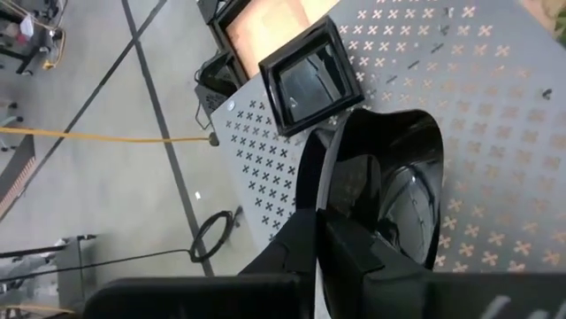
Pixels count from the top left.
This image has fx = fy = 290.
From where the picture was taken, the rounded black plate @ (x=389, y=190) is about fourteen centimetres away.
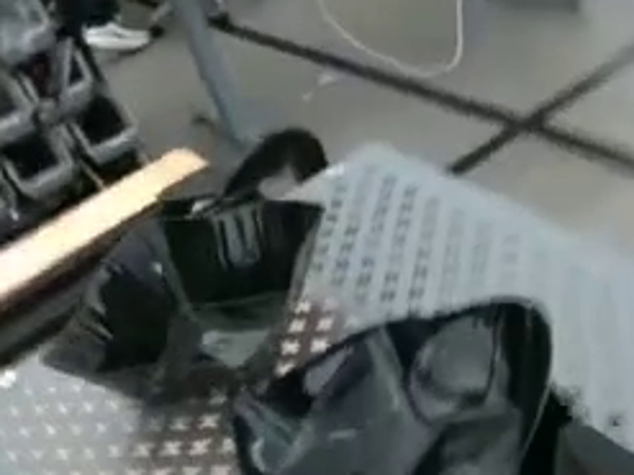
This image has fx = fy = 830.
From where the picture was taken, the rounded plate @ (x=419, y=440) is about twenty-three centimetres away.
